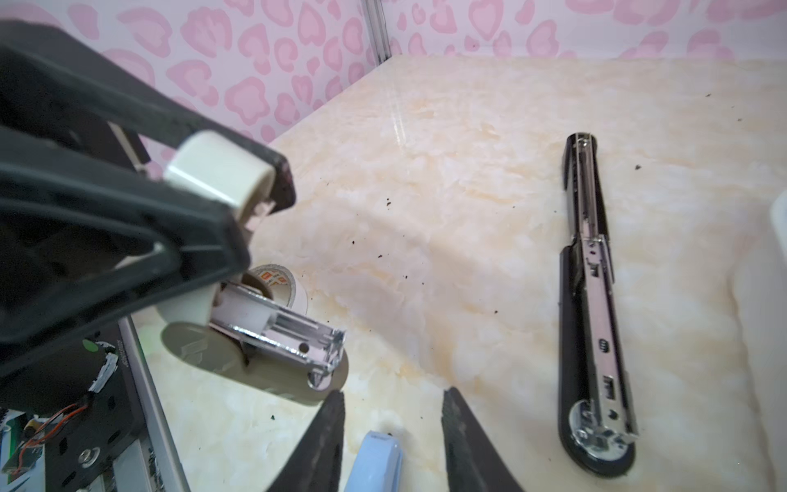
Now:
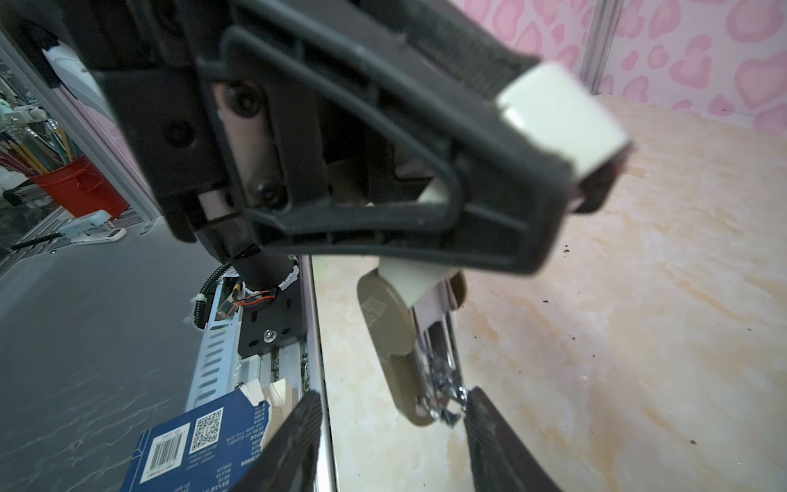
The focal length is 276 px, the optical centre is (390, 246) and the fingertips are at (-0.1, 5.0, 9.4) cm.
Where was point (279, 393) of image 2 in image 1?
out of view
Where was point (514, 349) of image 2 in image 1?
[362, 313]
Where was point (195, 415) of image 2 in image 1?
out of view
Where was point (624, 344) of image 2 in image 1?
[442, 261]
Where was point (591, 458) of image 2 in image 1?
[434, 370]
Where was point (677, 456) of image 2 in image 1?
[489, 329]
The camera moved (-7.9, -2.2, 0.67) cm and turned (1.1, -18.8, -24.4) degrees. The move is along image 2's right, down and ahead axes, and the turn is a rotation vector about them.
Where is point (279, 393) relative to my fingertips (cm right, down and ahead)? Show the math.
Same point in image 1: out of view, so can't triangulate
Depth by eye ≈ 24.0 cm
Right of the camera ≈ -9.7 cm
Down from the camera ≈ 12.0 cm
Offset = (right, down, depth) − fingertips = (-9.7, 12.0, 24.0) − (-0.1, 5.0, 9.4) = (-9.6, 7.0, 14.6) cm
Would the fingertips close on that exact spot? no
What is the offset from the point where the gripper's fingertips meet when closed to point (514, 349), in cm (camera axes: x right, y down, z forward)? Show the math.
Same point in image 1: (362, 313)
Lens distortion: small
Without the rotation = (362, 313) rotated by (-1.1, 18.8, 24.4) degrees = (424, 320)
Disparity in x = 424 − 514 = -90 px
Pixels from centre = 424 − 390 = 34 px
Depth = (focal length × move right − pixels from centre × move ahead) ÷ disparity = (276 × (-7.9) − 34 × 0.67) ÷ (-90) = (-2180.4 − 22.78) ÷ (-90) = -2203.18 ÷ (-90) = 24.5 cm
Right of the camera ≈ 10.9 cm
Down from the camera ≈ 8.6 cm
Offset = (right, down, depth) − fingertips = (10.9, 8.6, 24.5) − (-0.1, 5.0, 9.4) = (11.0, 3.6, 15.1) cm
Would the fingertips close on that exact spot? no
